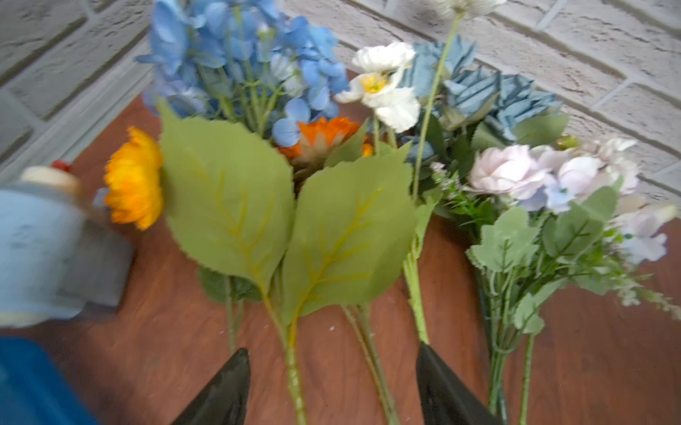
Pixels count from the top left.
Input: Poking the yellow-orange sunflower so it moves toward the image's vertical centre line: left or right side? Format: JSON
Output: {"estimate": "left"}
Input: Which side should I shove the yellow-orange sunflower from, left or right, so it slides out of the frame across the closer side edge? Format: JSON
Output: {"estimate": "right"}
